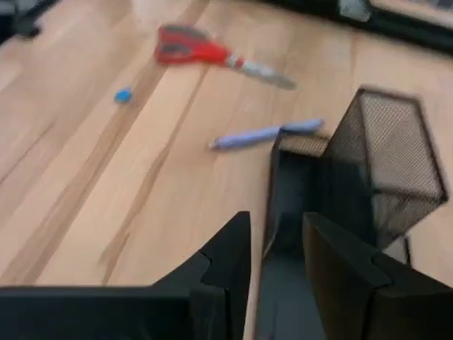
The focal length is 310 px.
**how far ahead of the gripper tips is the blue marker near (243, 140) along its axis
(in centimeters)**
21.3 cm

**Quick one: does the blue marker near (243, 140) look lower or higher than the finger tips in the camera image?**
higher

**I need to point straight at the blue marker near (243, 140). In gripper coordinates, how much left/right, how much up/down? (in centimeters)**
left: 1.4 cm / down: 2.6 cm

